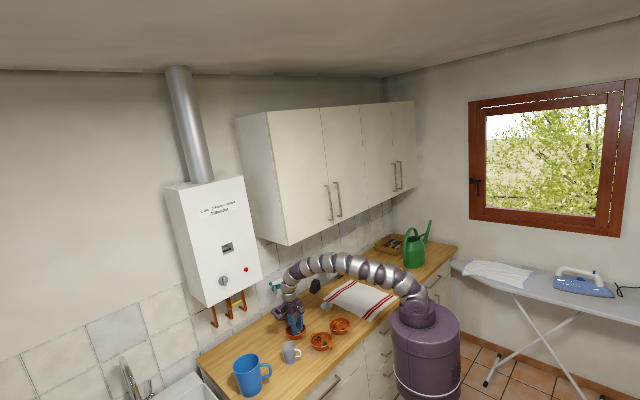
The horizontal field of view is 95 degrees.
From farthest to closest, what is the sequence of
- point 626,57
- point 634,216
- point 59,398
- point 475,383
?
1. point 475,383
2. point 634,216
3. point 626,57
4. point 59,398

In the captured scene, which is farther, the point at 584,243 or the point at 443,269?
the point at 443,269

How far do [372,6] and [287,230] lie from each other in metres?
1.05

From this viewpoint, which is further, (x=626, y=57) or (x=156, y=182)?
(x=626, y=57)

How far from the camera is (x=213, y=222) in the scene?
140.2cm

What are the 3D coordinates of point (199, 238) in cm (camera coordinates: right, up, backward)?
(-55.3, -17.7, -136.1)

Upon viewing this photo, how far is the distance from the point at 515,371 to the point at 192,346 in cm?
240.2

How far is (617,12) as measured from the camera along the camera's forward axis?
139.5 centimetres

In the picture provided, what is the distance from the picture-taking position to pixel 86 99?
1208 millimetres

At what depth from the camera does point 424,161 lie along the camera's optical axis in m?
2.54

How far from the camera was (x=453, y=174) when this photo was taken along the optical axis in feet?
7.86

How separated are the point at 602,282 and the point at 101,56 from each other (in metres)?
2.69

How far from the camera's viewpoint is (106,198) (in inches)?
50.51

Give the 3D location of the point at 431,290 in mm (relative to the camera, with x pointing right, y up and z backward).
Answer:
(852, -692, -2265)

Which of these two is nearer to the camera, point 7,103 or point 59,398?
point 7,103

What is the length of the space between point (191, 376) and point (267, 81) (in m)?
1.71

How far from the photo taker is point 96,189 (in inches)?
49.44

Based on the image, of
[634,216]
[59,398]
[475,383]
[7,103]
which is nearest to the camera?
[7,103]

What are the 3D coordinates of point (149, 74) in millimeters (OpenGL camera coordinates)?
(-781, 575, -1357)

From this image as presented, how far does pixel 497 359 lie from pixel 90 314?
2818 millimetres

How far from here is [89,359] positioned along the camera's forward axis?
50.65 inches

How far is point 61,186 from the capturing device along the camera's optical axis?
3.859 feet

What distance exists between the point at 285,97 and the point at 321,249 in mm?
1116
